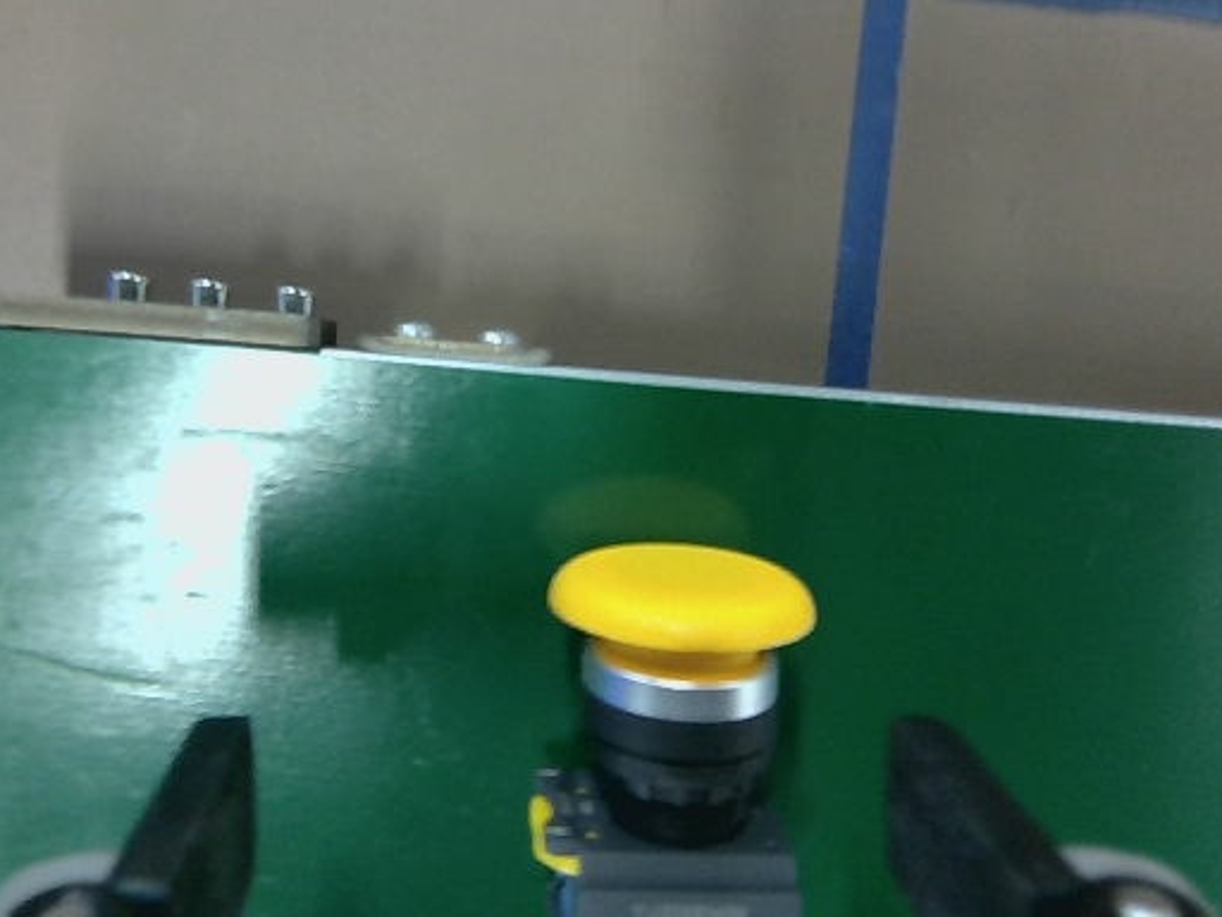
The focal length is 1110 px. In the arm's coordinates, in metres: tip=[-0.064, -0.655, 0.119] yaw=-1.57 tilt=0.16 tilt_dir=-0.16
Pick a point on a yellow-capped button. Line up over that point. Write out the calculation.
Yellow-capped button: at (667, 607)
Going straight down, the gripper lands at: (567, 699)
Error right in the image ~ 0.015 m
Error up in the image ~ 0.017 m
Image right, in the arm's axes = (cos(yaw), sin(yaw)) = (cos(-1.57), sin(-1.57)) = (0.001, -1.000)
Image up, in the arm's axes = (-sin(yaw), cos(yaw)) = (1.000, 0.001)
Move = error right * image right + error up * image up = 0.015 * (0.001, -1.000) + 0.017 * (1.000, 0.001) = (0.017, -0.015) m
New position = tip + move = (-0.064, -0.655) + (0.017, -0.015) = (-0.047, -0.670) m
Distance to move = sqrt(0.017**2 + (-0.015)**2) = 0.023 m
Lined up already (within 0.02 m)? 0.023 >= 0.02, so no
